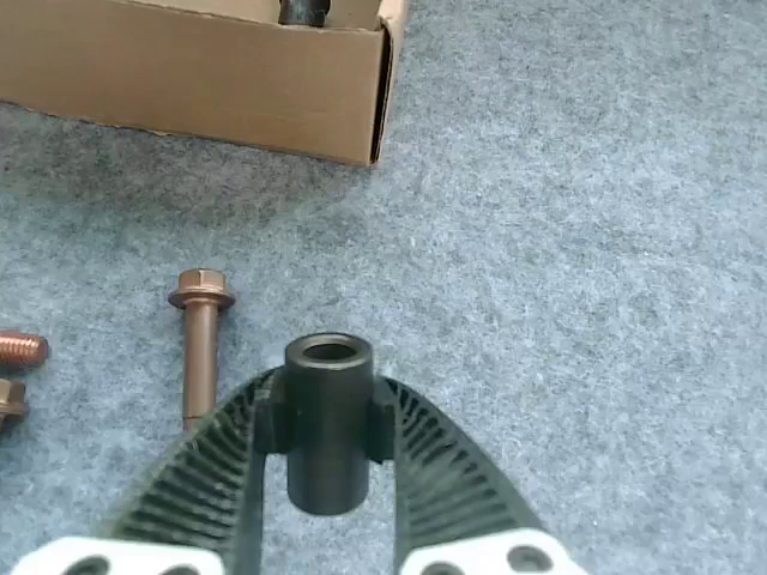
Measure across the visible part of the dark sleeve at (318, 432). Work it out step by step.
Physical span ≈ 3.8 cm
Endpoints: (314, 513), (325, 333)
Span in pixels = √((325 − 314)² + (513 − 333)²) = 180 px
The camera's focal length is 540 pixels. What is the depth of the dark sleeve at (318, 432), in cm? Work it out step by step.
Depth = focal length × physical span ÷ span in pixels = 540 × 3.8 ÷ 180 = 11.4 cm
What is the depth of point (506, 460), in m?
0.168
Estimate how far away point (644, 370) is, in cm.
18.2
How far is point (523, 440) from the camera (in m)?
0.171
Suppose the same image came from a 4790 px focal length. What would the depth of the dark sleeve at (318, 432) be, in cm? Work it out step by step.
Depth = focal length × physical span ÷ span in pixels = 4790 × 3.8 ÷ 180 = 101.1 cm
